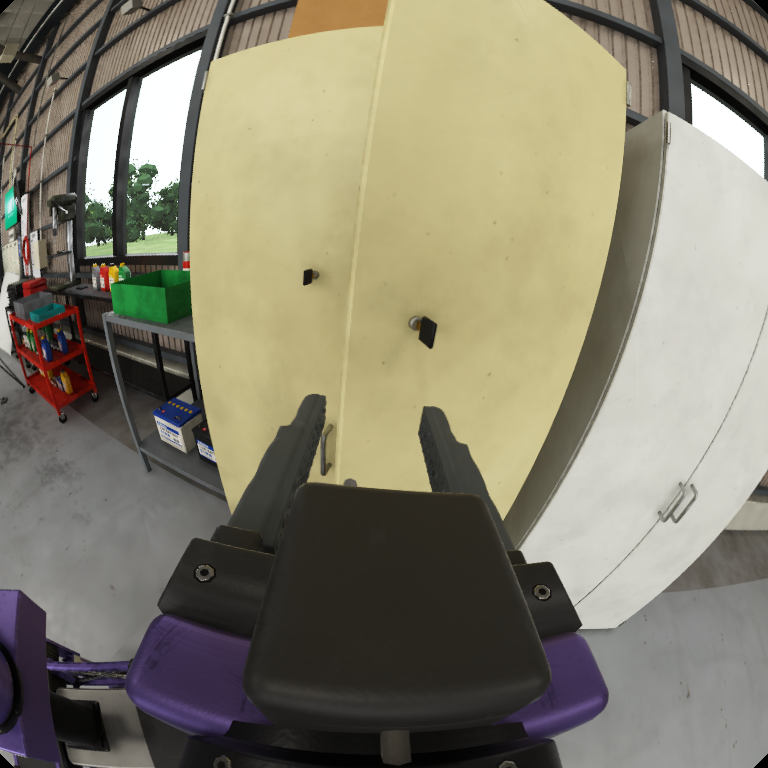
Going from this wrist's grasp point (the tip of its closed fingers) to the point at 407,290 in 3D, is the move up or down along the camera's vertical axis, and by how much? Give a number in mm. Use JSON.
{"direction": "up", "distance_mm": 110}

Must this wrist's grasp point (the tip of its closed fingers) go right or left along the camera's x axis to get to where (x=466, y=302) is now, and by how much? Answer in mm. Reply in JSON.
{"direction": "right", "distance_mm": 98}

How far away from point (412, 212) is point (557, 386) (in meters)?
0.375

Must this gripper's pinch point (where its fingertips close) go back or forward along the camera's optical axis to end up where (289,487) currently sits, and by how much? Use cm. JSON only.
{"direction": "back", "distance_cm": 7.6}

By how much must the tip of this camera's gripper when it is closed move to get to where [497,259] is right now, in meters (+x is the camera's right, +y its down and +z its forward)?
(0.134, -0.157, 0.161)

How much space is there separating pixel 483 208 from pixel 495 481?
18.07 inches

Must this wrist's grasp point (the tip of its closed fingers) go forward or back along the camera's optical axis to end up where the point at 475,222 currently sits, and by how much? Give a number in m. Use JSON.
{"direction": "forward", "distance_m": 0.131}

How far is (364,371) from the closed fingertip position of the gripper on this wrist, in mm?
176

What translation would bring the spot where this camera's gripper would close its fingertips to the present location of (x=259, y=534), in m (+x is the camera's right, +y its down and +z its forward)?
(-0.025, 0.021, -0.099)

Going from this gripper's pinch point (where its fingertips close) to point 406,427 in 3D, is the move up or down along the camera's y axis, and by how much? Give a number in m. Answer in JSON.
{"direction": "down", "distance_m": 0.039}

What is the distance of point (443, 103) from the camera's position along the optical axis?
0.223m

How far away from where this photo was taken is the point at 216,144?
452 mm

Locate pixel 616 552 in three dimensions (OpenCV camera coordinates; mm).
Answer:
(720, 522, 715)

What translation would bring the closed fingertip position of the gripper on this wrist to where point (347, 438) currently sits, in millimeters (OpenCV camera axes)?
(-38, 49, 210)

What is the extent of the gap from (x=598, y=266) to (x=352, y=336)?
38.8 cm

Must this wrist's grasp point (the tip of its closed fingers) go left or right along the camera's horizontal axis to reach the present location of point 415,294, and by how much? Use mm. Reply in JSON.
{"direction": "right", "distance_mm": 38}

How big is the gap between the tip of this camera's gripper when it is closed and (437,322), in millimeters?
204

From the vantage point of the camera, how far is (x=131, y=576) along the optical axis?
93.0 cm

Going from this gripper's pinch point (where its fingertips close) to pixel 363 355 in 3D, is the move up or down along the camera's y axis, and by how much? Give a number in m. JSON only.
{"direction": "up", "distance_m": 0.046}

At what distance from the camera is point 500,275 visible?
0.341 m
